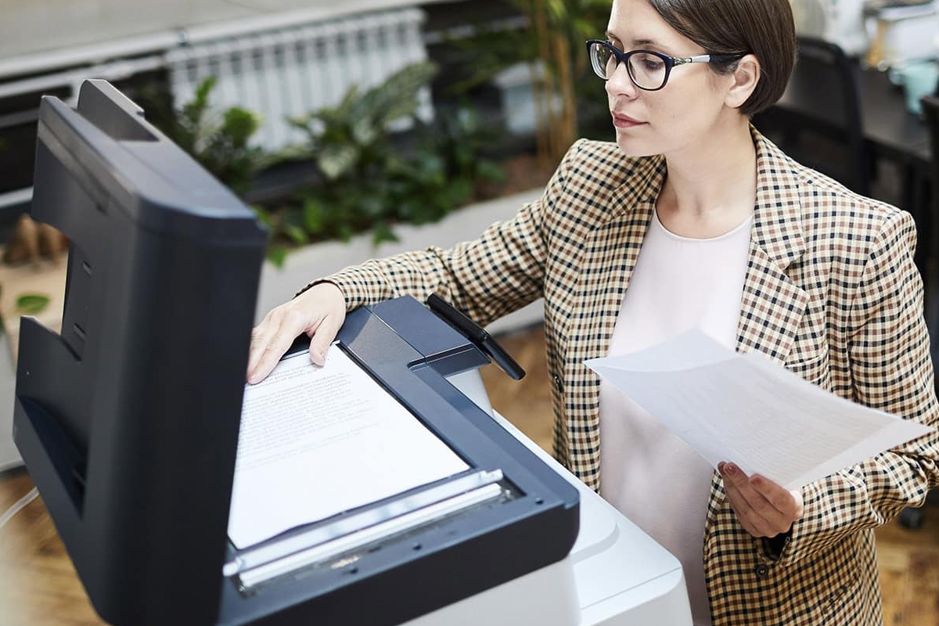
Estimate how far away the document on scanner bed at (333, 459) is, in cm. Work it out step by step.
Opposite edges: (231, 545), (466, 462)
True size ≈ 19.7 cm
Apparent size = √((466 − 231)² + (545 − 462)²) = 249 px
Focal length ≈ 1060 px
Distance = focal length × true size / apparent size = 1060 × 19.7 / 249 = 83.9 cm
